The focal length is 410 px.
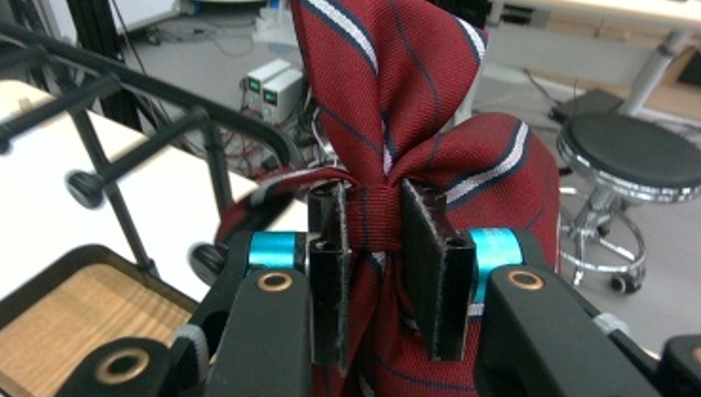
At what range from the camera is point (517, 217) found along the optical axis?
0.11m

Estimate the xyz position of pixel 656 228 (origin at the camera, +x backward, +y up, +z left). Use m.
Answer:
(-1.435, -0.103, -1.031)

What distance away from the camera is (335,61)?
0.10 metres

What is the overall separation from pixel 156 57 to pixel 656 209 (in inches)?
87.93

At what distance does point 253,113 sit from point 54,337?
1486 millimetres

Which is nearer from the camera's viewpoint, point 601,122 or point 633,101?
point 601,122

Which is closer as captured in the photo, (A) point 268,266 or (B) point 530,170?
(A) point 268,266

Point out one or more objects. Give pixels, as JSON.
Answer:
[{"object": "striped red bow tie", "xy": [403, 95]}]

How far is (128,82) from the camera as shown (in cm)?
15.0

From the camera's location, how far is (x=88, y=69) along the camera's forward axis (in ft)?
0.51

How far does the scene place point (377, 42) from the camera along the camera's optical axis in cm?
9.9

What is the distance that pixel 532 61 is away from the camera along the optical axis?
62.75 inches

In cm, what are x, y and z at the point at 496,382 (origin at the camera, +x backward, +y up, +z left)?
(-6.8, -3.0, -2.4)

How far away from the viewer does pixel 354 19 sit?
3.74 inches

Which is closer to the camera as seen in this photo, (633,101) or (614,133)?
(614,133)

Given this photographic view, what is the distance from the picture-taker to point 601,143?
38.43 inches

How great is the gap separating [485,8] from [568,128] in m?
1.69

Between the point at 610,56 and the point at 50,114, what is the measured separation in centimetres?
179.6
